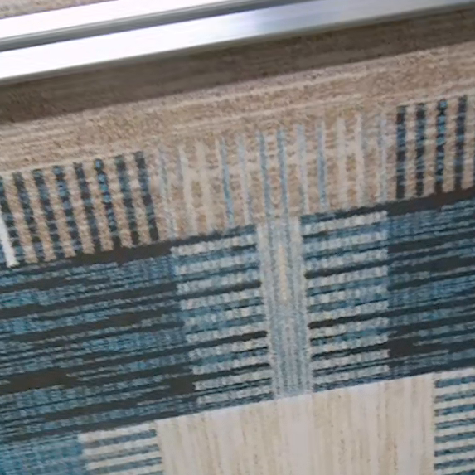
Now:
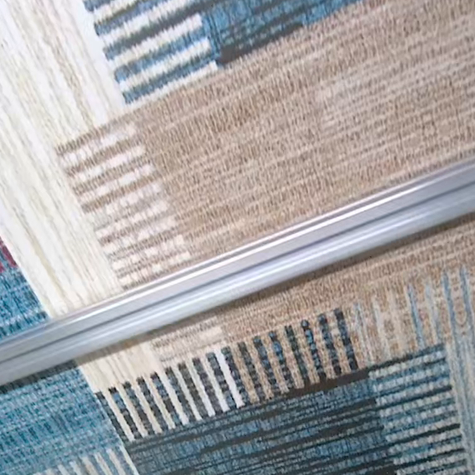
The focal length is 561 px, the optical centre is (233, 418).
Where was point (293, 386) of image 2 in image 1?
[80, 249]
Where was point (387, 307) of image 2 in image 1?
[196, 163]
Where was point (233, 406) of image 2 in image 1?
[2, 264]
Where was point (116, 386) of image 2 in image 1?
out of view
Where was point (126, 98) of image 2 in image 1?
out of view
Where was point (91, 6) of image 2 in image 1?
out of view
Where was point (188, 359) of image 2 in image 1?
out of view
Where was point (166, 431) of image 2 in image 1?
out of view
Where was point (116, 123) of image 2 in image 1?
out of view
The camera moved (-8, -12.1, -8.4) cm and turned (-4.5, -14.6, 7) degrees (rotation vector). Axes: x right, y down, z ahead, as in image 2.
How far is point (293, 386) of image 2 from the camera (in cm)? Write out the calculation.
In image 1: (80, 249)
Lens distortion: small, but non-square pixels can throw off triangulation
Estimated depth ≈ 52.5 cm
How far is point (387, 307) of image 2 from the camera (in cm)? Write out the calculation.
In image 1: (196, 163)
Lens distortion: small, but non-square pixels can throw off triangulation
Estimated depth ≈ 47.8 cm
